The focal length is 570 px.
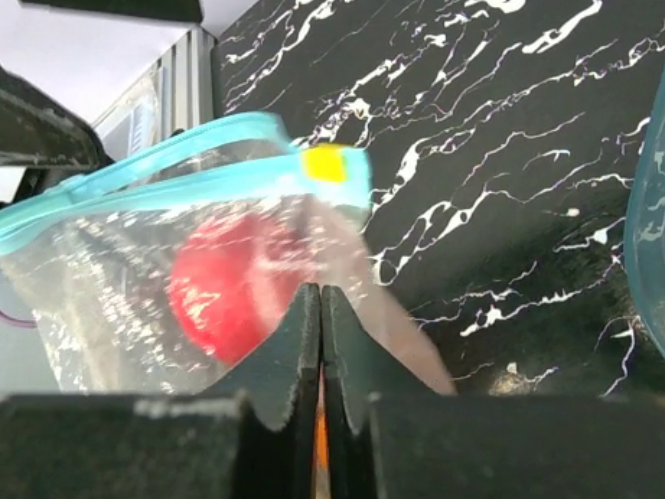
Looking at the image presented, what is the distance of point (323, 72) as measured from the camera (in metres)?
0.492

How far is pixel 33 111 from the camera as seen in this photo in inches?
5.55

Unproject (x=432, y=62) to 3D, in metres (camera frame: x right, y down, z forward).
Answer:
(0.074, -0.138, 0.411)

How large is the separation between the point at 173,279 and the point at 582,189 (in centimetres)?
22.6

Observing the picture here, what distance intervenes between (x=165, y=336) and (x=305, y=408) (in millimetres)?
135

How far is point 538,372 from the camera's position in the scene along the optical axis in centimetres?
29.2

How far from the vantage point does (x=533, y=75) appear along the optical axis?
0.352 metres

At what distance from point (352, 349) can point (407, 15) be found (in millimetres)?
410

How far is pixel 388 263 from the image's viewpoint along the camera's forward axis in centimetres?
37.6

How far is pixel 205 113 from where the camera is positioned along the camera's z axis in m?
0.601

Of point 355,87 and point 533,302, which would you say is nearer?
point 533,302

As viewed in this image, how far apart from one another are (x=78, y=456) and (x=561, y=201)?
317 mm

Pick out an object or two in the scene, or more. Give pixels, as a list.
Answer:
- yellow slider (325, 163)

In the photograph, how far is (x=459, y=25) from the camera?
0.407 metres

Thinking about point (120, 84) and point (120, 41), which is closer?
point (120, 41)

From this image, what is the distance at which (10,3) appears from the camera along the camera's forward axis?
635mm

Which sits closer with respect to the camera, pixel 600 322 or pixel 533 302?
pixel 600 322

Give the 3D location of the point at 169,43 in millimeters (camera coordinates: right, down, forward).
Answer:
(-210, -265, 712)
